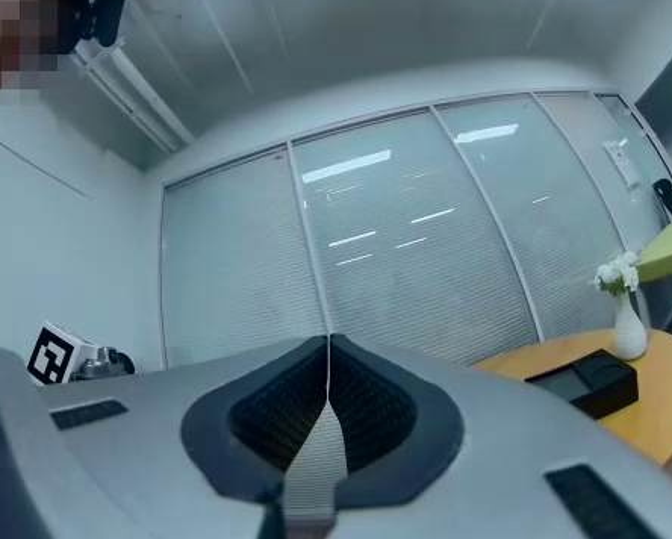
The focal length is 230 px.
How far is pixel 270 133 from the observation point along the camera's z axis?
1447 mm

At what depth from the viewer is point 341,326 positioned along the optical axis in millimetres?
1211

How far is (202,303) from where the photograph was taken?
1.297 m

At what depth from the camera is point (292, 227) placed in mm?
1322

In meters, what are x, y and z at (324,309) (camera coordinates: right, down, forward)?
(-0.059, 0.214, 1.226)

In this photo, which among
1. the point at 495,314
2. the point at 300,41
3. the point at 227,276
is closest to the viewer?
the point at 495,314

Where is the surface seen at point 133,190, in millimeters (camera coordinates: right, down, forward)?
(-1685, -584, 1432)

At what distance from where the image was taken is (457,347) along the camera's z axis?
1131 mm

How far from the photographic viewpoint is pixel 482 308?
1.143 metres

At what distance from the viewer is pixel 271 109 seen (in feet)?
4.889

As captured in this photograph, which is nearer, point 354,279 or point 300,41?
point 354,279

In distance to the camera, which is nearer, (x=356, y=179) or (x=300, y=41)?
(x=356, y=179)

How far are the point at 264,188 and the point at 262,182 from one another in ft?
0.172

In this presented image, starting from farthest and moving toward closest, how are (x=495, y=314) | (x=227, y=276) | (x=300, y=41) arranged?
(x=300, y=41)
(x=227, y=276)
(x=495, y=314)

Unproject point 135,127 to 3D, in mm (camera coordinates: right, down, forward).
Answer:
(-1865, -1210, 1408)

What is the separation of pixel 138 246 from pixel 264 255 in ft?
3.579

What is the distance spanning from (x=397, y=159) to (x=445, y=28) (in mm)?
2056

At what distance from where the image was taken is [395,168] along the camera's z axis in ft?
4.332

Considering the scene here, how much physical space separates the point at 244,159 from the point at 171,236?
77.1 centimetres

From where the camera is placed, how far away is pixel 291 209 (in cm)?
134.3

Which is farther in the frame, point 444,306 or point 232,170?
point 232,170

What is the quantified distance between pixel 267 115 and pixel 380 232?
4.206ft

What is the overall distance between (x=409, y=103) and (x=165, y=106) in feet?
6.026
